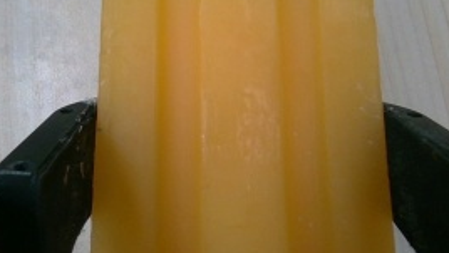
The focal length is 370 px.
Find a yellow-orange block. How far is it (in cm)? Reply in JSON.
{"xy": [243, 200], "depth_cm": 7.6}
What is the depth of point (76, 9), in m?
0.185
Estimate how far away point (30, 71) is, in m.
0.180
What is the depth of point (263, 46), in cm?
8.2
